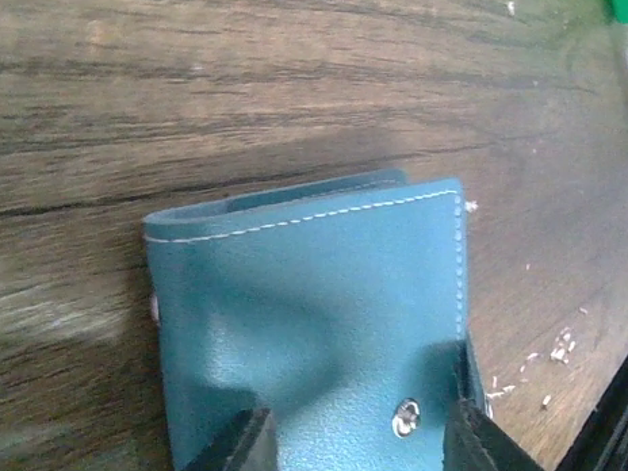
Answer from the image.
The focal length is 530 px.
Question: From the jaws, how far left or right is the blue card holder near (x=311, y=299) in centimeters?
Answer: Left by 0.9 cm

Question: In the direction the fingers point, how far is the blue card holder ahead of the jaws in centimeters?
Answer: 1.4 cm

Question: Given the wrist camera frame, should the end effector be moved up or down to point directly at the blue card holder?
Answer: Up

